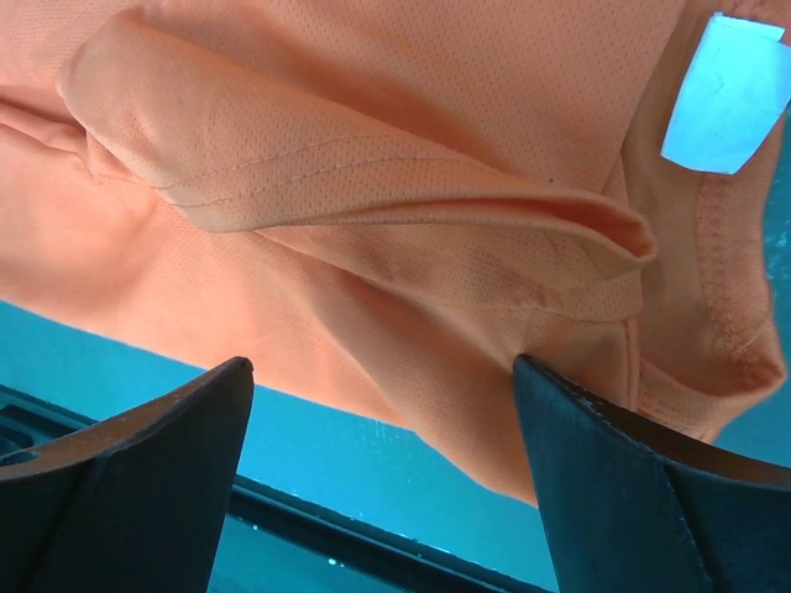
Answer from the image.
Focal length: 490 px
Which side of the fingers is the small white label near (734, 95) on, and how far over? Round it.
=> That's 7 centimetres to the right.
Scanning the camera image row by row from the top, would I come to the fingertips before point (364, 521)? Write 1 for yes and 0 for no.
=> 1.
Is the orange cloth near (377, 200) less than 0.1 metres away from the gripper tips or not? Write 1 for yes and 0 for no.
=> 1
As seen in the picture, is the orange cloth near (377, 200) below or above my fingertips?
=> The orange cloth near (377, 200) appears above the fingertips in the picture.
